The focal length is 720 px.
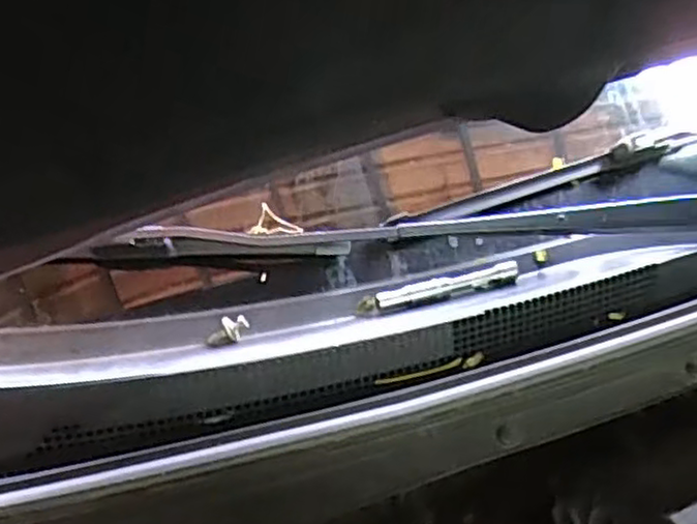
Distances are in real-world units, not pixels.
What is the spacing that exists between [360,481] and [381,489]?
0.066ft

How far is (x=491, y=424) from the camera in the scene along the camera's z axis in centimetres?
58.2

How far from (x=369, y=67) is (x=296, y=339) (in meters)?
0.288

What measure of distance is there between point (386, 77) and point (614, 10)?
0.725 feet

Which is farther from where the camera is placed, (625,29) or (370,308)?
(625,29)

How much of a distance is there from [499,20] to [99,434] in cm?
51.6

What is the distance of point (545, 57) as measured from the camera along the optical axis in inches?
27.65

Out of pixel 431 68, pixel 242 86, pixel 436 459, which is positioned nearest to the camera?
pixel 436 459

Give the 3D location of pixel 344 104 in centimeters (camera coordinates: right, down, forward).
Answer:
(-0.3, -15.2, 69.4)

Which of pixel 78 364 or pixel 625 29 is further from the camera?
pixel 625 29

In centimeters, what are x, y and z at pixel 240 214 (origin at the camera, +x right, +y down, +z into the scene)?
(-9.1, -4.0, 60.6)

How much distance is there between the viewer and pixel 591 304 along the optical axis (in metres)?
0.602

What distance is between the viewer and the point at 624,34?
68.0 centimetres

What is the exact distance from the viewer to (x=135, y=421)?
0.530 m

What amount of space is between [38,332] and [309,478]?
239 millimetres

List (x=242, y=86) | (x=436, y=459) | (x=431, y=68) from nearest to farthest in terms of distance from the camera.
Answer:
(x=436, y=459) → (x=242, y=86) → (x=431, y=68)

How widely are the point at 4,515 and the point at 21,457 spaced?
0.179 ft

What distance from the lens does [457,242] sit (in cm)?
63.2

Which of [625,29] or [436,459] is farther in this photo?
[625,29]

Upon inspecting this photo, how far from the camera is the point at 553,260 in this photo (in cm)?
63.7

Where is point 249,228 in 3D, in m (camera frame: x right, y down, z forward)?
(-0.083, -0.028, 0.608)

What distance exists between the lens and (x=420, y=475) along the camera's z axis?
58.1cm

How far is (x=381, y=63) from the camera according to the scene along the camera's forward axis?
2.282 feet
